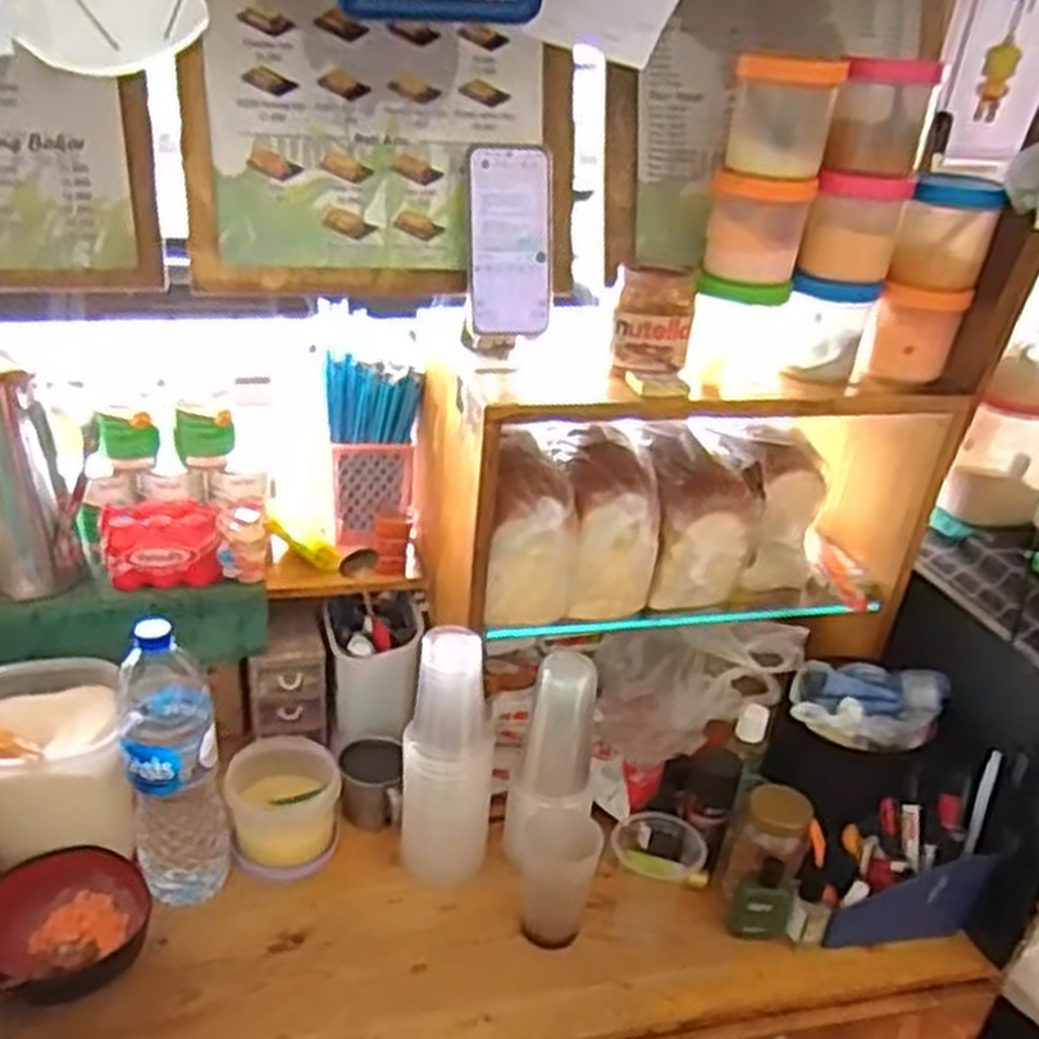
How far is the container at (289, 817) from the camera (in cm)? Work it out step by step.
Opposite edges: (280, 736), (280, 881)
True size across the line of sight ~ 15.6 cm
Size in pixels = 881 - 736 = 145 px
Focal length ~ 1000 px
Depth = focal length * true size / size in pixels = 1000 * 15.6 / 145 = 107.6 cm
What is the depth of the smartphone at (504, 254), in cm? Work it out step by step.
Opposite edges: (510, 146), (508, 338)
True size across the line of sight ~ 17.7 cm
Size in pixels = sqrt((510 - 508)**2 + (338 - 146)**2) = 192 px
Depth = focal length * true size / size in pixels = 1000 * 17.7 / 192 = 92.2 cm
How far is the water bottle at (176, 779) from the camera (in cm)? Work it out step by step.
Opposite edges: (153, 617), (188, 906)
True size across the line of sight ~ 28.0 cm
Size in pixels = sqrt((188 - 153)**2 + (906 - 617)**2) = 291 px
Depth = focal length * true size / size in pixels = 1000 * 28.0 / 291 = 96.2 cm
